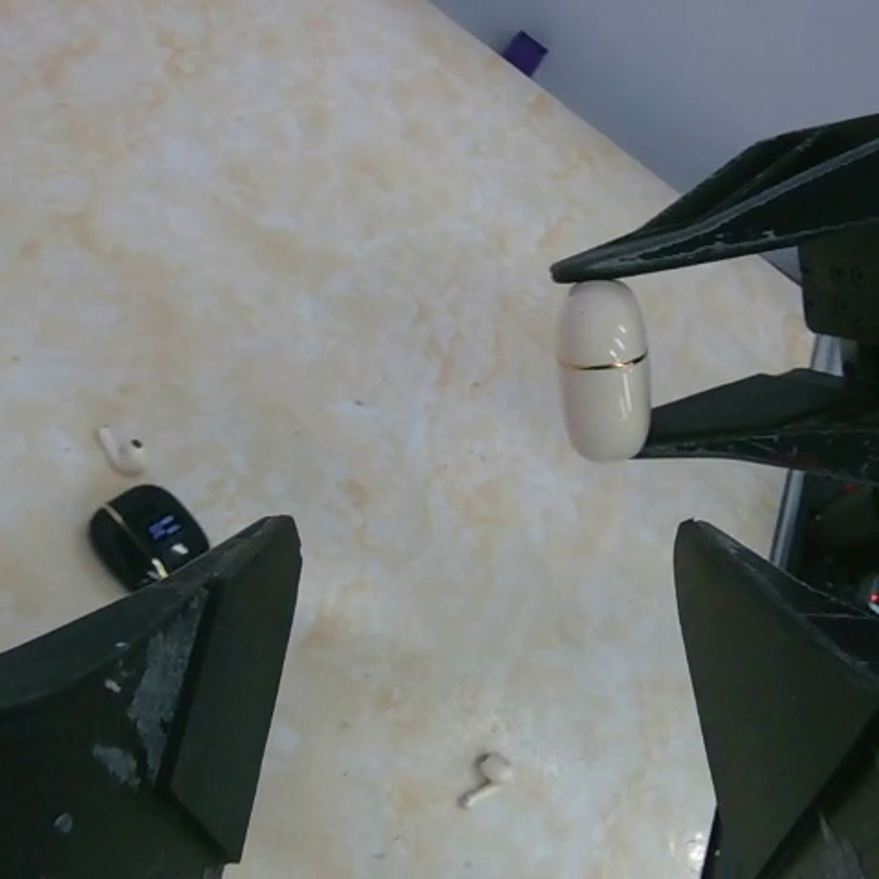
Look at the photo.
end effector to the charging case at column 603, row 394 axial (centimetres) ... 4.9
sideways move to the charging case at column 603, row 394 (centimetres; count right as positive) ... 2.9
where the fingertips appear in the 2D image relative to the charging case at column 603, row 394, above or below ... below
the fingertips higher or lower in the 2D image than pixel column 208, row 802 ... higher
